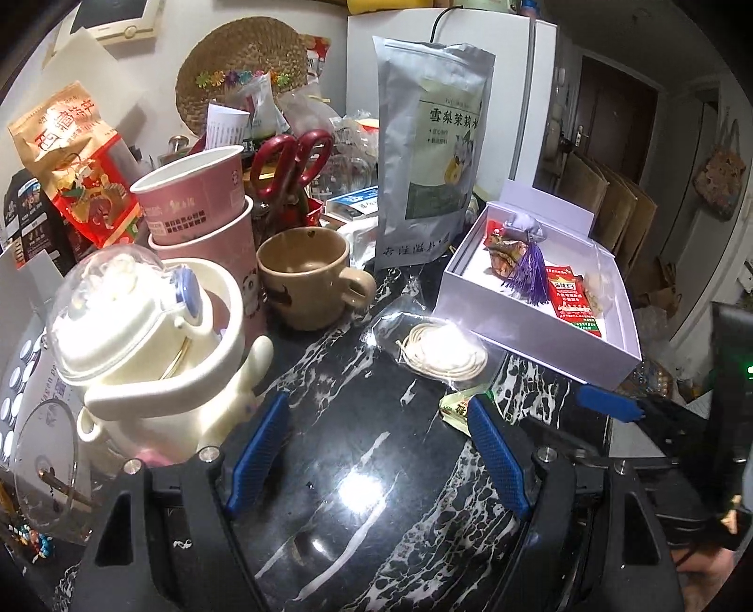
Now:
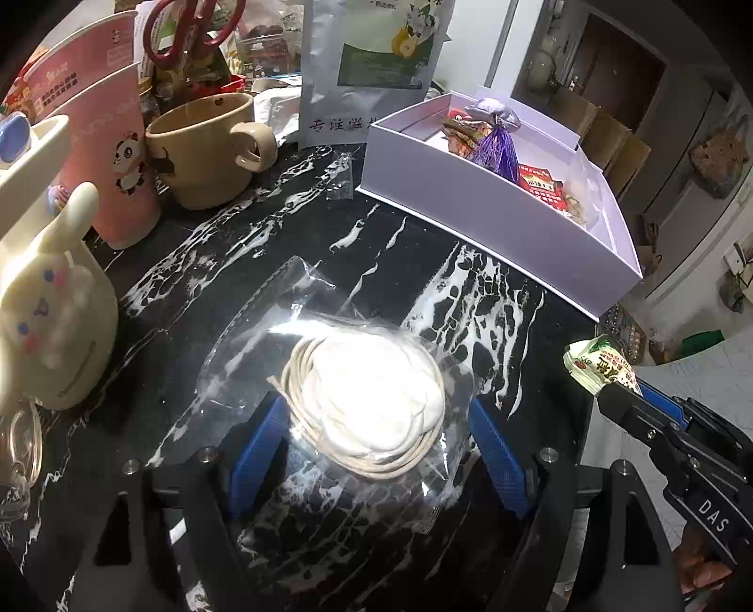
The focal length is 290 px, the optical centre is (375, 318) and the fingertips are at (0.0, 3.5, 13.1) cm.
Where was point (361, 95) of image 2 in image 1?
[423, 225]
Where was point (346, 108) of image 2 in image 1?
[412, 237]
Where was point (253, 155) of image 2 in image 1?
[357, 294]
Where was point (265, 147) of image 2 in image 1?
[370, 290]
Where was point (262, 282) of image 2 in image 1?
[377, 397]
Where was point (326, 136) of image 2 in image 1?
[396, 260]
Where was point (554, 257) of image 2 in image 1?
[577, 360]
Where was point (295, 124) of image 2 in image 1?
[372, 251]
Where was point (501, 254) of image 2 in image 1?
[538, 359]
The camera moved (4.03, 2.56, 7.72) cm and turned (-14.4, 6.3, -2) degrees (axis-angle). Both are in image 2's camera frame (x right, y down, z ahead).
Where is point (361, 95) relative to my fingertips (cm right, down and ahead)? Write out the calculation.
In image 1: (423, 225)
Lens distortion: too large to triangulate
Depth by eye ~ 21.6 cm
Right of the camera ~ -1.3 cm
Down from the camera ~ -21.3 cm
Offset = (right, down, depth) - fingertips = (-1.3, -21.3, 21.6) - (0.0, 3.5, 13.1) = (-1.3, -24.8, 8.5) cm
Between the fingers? no
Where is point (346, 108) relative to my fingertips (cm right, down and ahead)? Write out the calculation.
In image 1: (412, 237)
Lens distortion: too large to triangulate
Depth by eye ~ 22.3 cm
Right of the camera ~ -2.7 cm
Down from the camera ~ -20.1 cm
Offset = (right, down, depth) - fingertips = (-2.7, -20.1, 22.3) - (0.0, 3.5, 13.1) = (-2.7, -23.6, 9.2) cm
Between the fingers? no
